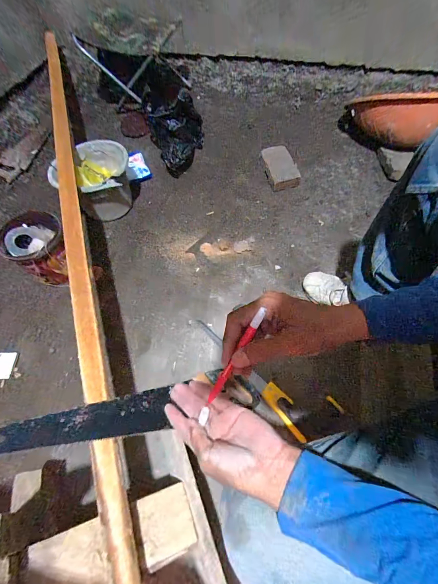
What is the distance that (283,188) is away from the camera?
0.982 meters

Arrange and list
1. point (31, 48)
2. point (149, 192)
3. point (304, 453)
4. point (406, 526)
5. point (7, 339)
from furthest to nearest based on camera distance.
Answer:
point (31, 48) > point (149, 192) > point (7, 339) > point (304, 453) > point (406, 526)

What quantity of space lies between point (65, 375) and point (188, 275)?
0.418 meters

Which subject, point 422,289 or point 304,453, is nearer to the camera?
point 304,453

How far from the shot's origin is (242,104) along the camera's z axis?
1218 millimetres

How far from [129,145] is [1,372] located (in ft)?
3.040

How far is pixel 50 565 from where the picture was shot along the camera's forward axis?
1.266ft

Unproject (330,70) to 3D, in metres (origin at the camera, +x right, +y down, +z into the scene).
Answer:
(0.482, -0.958, 1.201)

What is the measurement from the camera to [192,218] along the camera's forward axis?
0.947 m

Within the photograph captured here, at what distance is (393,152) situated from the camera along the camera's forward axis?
3.250 feet

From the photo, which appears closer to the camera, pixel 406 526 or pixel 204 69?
pixel 406 526

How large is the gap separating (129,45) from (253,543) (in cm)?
128.1

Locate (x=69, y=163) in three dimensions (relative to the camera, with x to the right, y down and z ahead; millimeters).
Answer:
(-414, -356, 766)

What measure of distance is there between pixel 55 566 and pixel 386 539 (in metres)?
0.437

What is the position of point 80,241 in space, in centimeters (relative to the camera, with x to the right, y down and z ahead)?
(-32.4, -11.9, 64.8)

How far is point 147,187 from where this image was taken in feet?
3.269

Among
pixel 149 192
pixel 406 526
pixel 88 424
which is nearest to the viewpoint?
pixel 406 526

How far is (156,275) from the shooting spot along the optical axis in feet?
2.740

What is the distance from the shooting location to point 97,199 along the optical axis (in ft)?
2.703

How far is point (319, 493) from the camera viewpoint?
261 mm

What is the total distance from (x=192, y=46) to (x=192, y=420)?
1399 millimetres

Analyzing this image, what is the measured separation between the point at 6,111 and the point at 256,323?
148.5 centimetres

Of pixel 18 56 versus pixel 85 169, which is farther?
pixel 18 56
